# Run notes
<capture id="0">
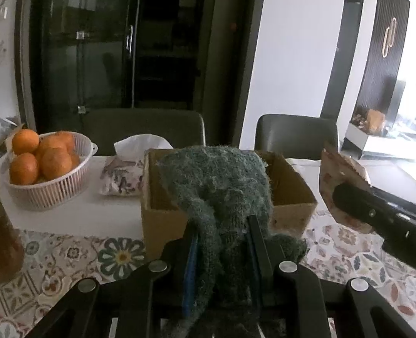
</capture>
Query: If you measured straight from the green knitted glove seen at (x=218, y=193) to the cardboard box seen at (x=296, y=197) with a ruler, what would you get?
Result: ~0.263 metres
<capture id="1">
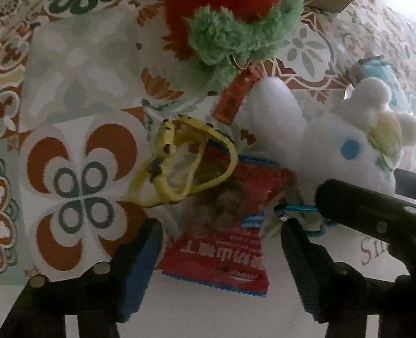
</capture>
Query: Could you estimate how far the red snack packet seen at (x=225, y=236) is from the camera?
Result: ~0.114 metres
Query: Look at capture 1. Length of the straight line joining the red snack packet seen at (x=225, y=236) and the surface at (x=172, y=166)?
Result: ~0.053 metres
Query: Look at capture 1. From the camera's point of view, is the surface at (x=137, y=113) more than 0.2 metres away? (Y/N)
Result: N
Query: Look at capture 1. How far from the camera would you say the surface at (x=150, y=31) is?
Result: ~0.155 metres
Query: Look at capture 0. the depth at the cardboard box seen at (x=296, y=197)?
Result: ~0.354 metres
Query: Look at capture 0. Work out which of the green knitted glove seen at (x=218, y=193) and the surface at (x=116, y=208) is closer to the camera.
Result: The green knitted glove seen at (x=218, y=193)
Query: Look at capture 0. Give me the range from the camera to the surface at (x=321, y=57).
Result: ~1.344 metres
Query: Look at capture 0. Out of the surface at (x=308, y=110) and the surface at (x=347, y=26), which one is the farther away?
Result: The surface at (x=347, y=26)
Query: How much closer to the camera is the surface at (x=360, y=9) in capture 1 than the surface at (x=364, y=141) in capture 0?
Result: 2.031 metres
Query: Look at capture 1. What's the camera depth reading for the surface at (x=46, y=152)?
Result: ~0.126 metres
